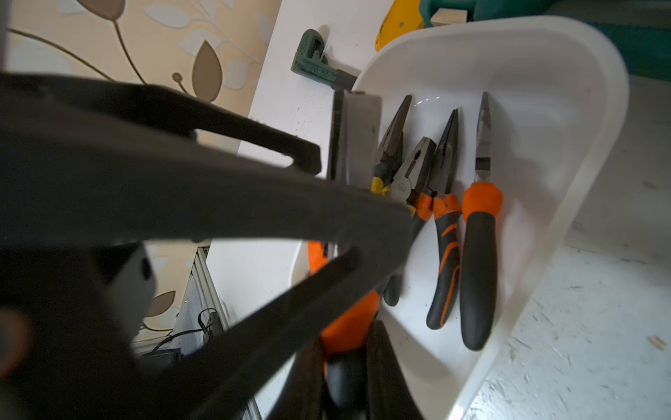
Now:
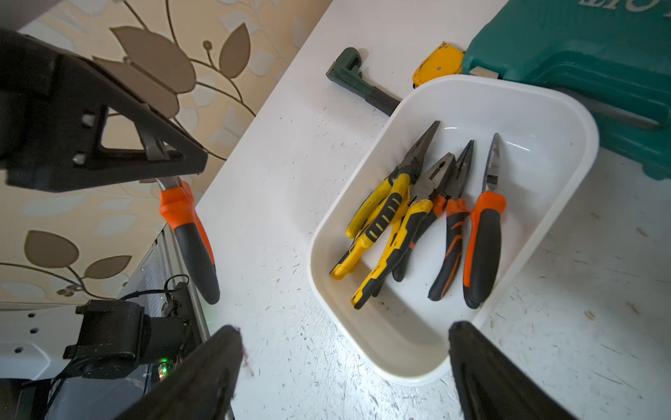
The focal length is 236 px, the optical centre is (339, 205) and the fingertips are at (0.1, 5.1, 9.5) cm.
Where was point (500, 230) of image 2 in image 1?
[496, 237]
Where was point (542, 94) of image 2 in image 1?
[532, 27]
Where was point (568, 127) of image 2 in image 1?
[579, 66]
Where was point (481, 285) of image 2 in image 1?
[476, 323]
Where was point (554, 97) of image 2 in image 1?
[549, 27]
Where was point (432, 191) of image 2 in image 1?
[409, 193]
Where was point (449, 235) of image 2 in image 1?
[441, 245]
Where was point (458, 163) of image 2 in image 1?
[441, 146]
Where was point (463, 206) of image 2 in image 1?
[453, 204]
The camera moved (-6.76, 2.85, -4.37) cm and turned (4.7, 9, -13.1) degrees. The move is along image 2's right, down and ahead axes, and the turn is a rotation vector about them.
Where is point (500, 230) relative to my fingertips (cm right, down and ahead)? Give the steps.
Same point in image 1: (496, 237)
Lens distortion: small
Corrected for the turn = (496, 237) rotated by (-4.7, -9, 13.1) degrees = (438, 282)
Disparity in x = 438 - 500 = -62 px
Pixels from centre = 438 - 339 = 99 px
Depth = (focal length * move right - pixels from centre * move ahead) / disparity = (236 * (-6.76) - 99 * (-4.37)) / (-62) = (-1595.36 - (-432.63)) / (-62) = -1162.73 / (-62) = 18.8 cm
Right of the camera = (x - centre x) * depth / focal length = (500 - 339) * 18.8 / 236 = 12.8 cm
Down from the camera = (y - centre y) * depth / focal length = (230 - 205) * 18.8 / 236 = 2.0 cm
From the fingertips = (right, down, depth) - fingertips = (12.8, 2.0, 18.8) - (0.1, 5.1, 9.5) = (12.7, -3.1, 9.3) cm
Would the fingertips close on that exact spot? no
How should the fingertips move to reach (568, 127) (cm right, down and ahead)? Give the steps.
Same point in image 1: (579, 66)
Lens distortion: small
Corrected for the turn = (579, 66) rotated by (-4.7, -9, 13.1) degrees = (526, 151)
Disparity in x = 526 - 568 = -42 px
Pixels from centre = 526 - 339 = 187 px
Depth = (focal length * move right - pixels from centre * move ahead) / disparity = (236 * (-6.76) - 187 * (-4.37)) / (-42) = (-1595.36 - (-817.19)) / (-42) = -778.17 / (-42) = 18.5 cm
Right of the camera: about 18.1 cm
Down from the camera: about -5.7 cm
From the fingertips = (right, down, depth) - fingertips = (18.1, -5.7, 18.5) - (0.1, 5.1, 9.5) = (18.0, -10.8, 9.0) cm
Would the fingertips close on that exact spot? no
